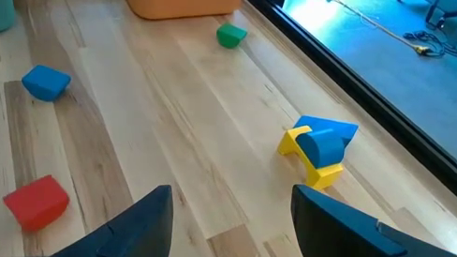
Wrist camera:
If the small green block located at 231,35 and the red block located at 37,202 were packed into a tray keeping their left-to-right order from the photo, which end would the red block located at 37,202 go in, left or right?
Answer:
Left
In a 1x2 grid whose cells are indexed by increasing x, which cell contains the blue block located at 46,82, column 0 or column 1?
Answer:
Column 0
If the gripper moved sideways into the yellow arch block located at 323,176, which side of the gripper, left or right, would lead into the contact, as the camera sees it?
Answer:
Right
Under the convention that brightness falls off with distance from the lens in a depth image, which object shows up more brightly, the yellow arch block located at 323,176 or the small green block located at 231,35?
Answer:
The yellow arch block
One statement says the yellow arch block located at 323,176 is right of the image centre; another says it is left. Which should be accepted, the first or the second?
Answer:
The first
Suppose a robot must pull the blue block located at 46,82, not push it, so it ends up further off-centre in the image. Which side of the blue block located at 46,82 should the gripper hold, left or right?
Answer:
Left
